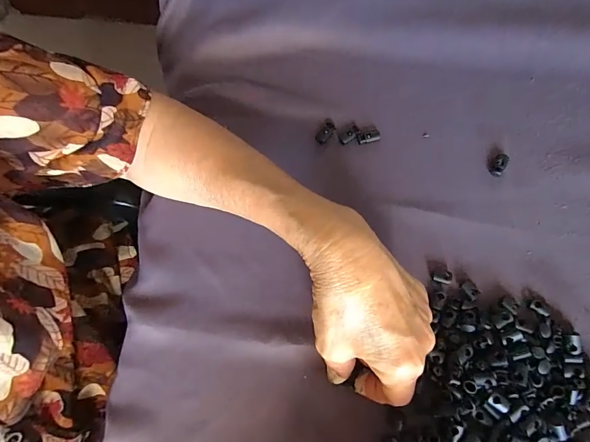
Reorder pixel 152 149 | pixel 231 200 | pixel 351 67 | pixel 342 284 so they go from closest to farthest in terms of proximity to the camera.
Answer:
1. pixel 342 284
2. pixel 231 200
3. pixel 152 149
4. pixel 351 67

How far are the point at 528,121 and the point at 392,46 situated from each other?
15.1cm

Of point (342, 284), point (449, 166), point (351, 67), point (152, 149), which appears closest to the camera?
point (342, 284)

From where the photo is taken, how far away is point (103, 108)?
24.9 centimetres

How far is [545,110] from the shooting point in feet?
1.077

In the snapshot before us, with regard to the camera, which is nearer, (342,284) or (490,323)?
(342,284)

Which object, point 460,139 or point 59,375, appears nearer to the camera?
point 59,375

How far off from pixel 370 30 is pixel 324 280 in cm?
28.2

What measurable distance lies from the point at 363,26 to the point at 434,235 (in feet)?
0.732

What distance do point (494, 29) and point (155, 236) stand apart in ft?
1.277

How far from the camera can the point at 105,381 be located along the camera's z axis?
0.314 m

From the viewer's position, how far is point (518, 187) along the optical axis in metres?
0.302

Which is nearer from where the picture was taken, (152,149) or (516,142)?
(152,149)

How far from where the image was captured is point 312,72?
357 millimetres

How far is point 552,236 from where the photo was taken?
28.8 centimetres

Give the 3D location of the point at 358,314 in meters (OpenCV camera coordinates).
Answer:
(0.036, 0.052, 0.202)

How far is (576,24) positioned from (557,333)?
32.0 centimetres

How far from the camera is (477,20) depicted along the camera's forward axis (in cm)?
36.6

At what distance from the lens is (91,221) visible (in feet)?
1.285

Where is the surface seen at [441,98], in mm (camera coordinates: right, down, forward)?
(141, -117, 340)

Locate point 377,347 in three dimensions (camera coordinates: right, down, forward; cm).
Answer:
(4.7, 7.1, 20.2)

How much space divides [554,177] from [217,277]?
0.301 meters

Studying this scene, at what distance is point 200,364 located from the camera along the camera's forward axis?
0.911ft
